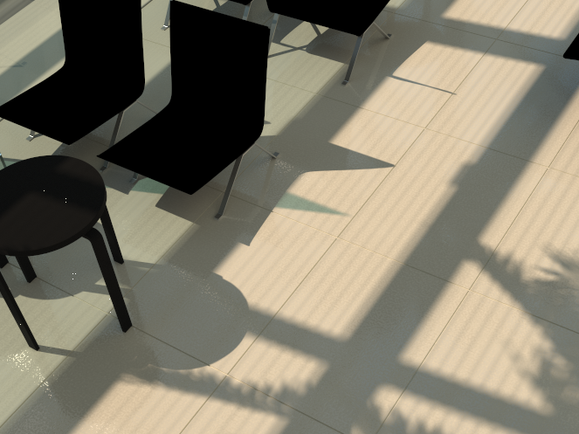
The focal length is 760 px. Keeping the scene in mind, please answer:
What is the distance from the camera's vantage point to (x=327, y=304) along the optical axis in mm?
4167

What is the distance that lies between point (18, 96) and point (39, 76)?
62 cm

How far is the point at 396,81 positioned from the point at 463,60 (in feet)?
1.69

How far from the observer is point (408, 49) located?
19.3ft

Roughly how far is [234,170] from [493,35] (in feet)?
7.87

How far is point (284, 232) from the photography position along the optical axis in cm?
458

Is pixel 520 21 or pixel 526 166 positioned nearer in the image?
pixel 526 166

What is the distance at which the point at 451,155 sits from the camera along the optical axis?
501cm

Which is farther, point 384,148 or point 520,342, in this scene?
point 384,148

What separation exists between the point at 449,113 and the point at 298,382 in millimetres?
2351

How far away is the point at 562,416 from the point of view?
3595 mm

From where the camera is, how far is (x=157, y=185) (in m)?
4.95

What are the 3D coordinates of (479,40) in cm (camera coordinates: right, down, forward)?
(136, -123, 589)

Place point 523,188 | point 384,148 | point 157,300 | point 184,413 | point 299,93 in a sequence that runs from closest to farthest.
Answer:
point 184,413 → point 157,300 → point 523,188 → point 384,148 → point 299,93

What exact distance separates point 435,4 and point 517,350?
3282 millimetres

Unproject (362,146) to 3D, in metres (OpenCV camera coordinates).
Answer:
(0.47, -0.44, 5.12)

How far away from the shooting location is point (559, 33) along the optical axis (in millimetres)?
5896

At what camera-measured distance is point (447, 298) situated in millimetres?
4161

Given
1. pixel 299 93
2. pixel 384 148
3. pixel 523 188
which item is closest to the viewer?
pixel 523 188

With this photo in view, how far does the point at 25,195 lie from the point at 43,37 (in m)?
2.28

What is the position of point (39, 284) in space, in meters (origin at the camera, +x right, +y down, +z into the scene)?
(-1.46, 0.38, 4.38)

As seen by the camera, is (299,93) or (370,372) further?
(299,93)

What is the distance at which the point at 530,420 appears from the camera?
3.59 meters
